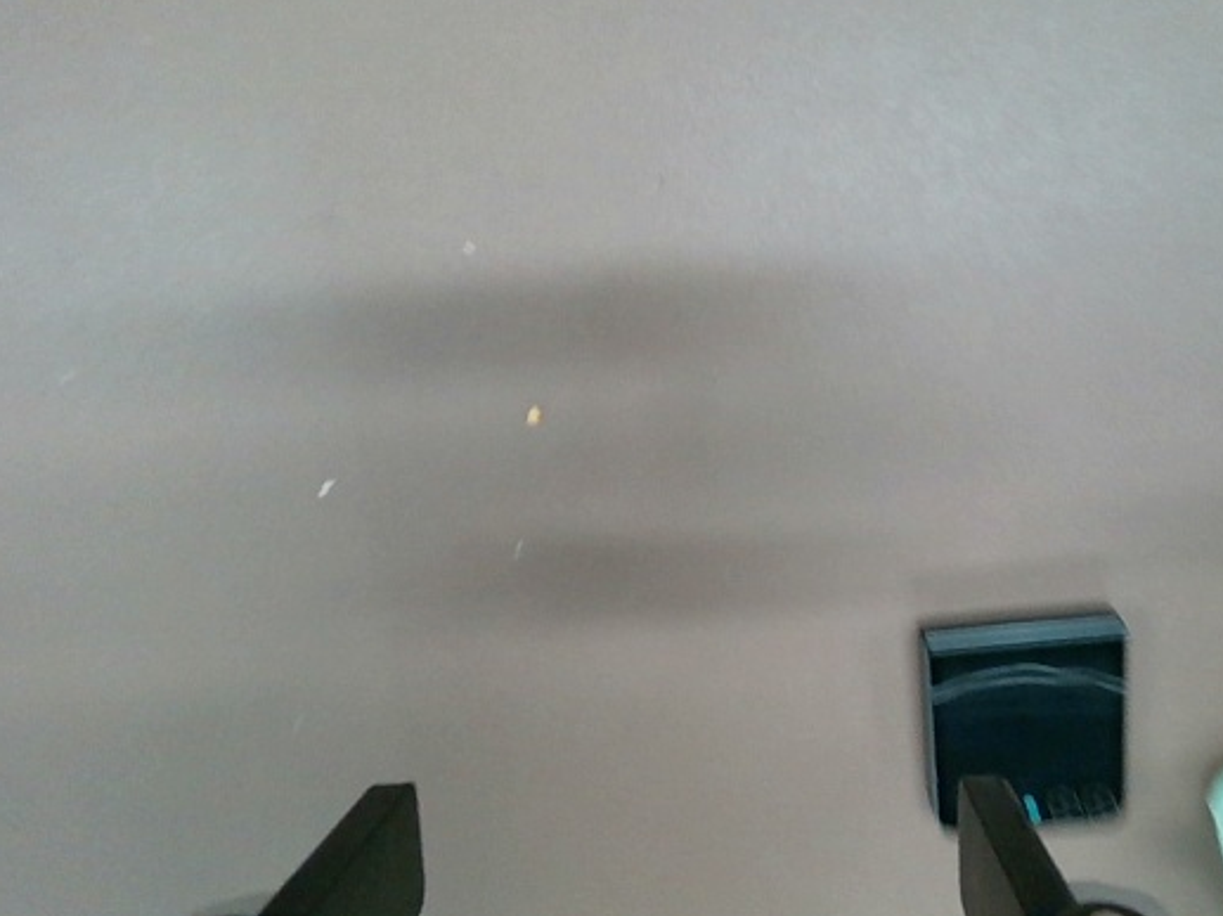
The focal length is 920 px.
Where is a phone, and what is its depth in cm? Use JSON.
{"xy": [1023, 713], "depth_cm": 33.5}
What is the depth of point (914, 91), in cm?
29.2
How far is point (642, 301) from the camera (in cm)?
31.1
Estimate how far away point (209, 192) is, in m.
0.306
